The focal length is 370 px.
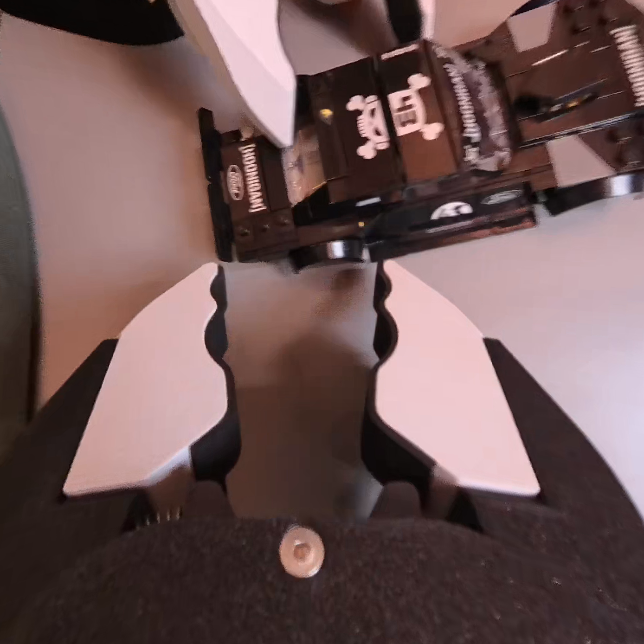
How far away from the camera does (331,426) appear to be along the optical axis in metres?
0.156

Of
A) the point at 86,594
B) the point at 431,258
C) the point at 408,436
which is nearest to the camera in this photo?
the point at 86,594

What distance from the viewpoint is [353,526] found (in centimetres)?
5.5

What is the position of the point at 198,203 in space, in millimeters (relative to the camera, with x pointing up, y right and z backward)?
(59, -61, -175)

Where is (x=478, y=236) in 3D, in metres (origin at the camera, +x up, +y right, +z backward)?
(0.034, 0.060, -0.145)

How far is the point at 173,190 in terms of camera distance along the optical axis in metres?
0.178

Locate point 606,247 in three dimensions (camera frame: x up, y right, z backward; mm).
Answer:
(29, 105, -142)

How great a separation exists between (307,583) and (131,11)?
25.1 cm

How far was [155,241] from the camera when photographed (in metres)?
0.178

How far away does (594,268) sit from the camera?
0.143 metres

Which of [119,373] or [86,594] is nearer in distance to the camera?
[86,594]

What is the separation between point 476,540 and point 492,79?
14.0 centimetres

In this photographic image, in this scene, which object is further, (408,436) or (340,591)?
(408,436)

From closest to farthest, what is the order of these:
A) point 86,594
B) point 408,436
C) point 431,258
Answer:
point 86,594 < point 408,436 < point 431,258

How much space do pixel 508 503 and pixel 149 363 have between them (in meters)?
0.074

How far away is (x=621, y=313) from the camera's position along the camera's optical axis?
0.140m

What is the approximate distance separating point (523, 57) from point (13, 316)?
0.241m

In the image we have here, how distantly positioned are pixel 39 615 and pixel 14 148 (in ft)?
0.814

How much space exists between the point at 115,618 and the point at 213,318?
6.3cm

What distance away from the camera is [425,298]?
0.354 feet

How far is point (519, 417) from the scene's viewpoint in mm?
76

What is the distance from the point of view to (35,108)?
199 mm
